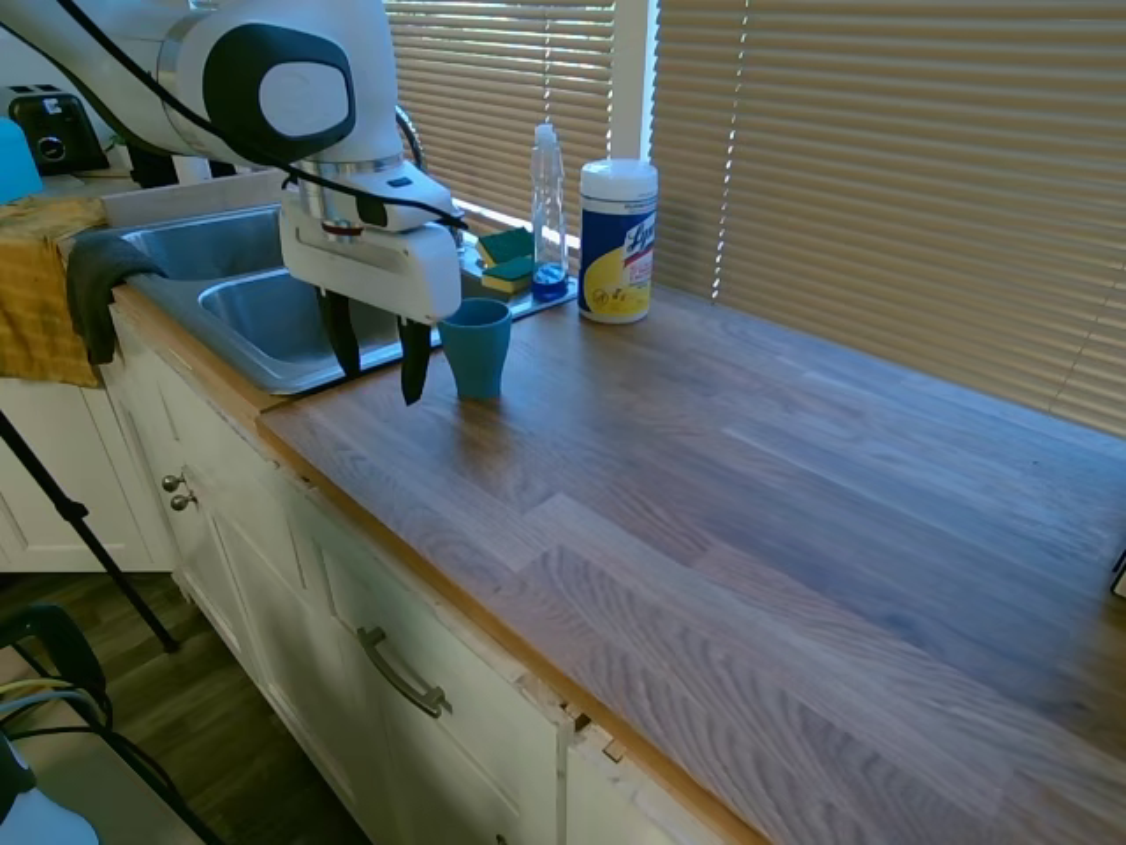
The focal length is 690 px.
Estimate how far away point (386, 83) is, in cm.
52.2
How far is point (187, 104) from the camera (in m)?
0.438
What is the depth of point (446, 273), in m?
0.560
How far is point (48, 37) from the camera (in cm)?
43.3
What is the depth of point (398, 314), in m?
0.600
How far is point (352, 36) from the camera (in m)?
0.489
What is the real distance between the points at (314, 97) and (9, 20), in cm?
17.5
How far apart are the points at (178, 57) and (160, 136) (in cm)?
6.9
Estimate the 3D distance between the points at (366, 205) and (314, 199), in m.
0.051
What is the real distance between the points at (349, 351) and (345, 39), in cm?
28.5
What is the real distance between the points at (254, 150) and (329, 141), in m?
0.055
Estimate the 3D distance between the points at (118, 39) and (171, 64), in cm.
6.1
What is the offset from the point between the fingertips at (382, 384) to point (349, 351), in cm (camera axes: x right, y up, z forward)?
-3.4, 3.3, 0.4
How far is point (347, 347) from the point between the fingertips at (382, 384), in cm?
5.0
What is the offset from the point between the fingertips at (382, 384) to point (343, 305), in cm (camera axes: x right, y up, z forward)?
-3.2, 7.4, -1.9
